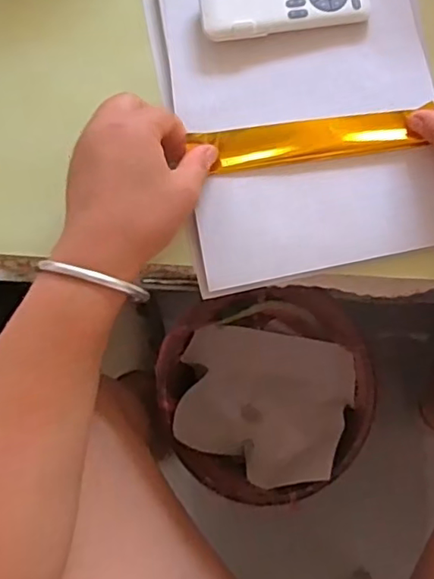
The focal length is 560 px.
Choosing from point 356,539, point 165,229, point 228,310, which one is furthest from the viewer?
point 356,539

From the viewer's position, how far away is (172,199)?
34.2cm

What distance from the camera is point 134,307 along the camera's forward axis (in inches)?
33.07

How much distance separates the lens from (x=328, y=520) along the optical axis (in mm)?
987

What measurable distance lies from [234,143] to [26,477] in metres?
0.239

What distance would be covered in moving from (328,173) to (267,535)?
780 mm

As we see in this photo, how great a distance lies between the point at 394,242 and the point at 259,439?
1.175ft

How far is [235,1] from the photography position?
38.9 cm

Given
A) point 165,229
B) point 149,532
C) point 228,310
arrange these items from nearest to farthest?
point 165,229 → point 149,532 → point 228,310

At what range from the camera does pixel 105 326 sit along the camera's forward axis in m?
0.349

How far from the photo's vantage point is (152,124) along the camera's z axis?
1.127 feet

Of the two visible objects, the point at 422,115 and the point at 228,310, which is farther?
the point at 228,310

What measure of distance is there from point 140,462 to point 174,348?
18.7cm

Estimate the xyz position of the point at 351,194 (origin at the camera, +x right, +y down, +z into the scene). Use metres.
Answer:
(0.094, -0.066, 0.370)

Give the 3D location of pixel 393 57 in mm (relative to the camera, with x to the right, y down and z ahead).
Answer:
(132, -174, 384)

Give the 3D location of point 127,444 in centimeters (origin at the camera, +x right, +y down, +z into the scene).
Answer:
(-6.4, 11.3, 45.9)

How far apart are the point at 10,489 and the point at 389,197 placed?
280mm

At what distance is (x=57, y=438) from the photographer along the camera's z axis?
1.128 ft

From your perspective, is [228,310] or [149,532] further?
[228,310]

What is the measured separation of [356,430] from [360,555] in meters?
0.474

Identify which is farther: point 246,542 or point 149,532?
point 246,542

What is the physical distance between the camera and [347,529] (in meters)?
0.979

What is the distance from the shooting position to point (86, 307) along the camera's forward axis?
333 millimetres
